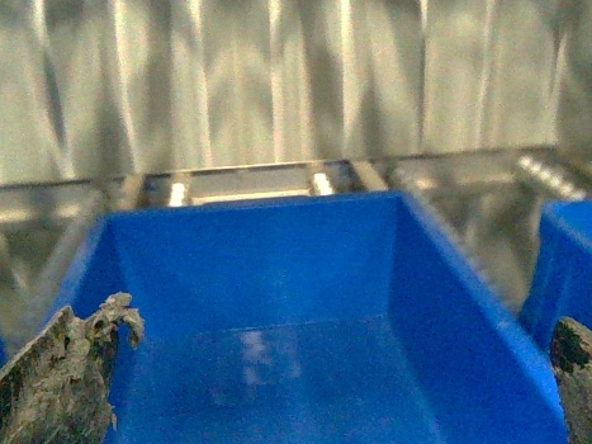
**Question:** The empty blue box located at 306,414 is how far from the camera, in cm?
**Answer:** 53.6

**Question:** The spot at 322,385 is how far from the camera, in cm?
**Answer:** 57.3

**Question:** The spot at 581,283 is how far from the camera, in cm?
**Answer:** 45.2

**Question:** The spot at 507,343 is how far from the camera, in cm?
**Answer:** 37.9

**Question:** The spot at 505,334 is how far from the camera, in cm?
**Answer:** 38.8

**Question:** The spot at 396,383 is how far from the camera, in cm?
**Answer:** 56.7

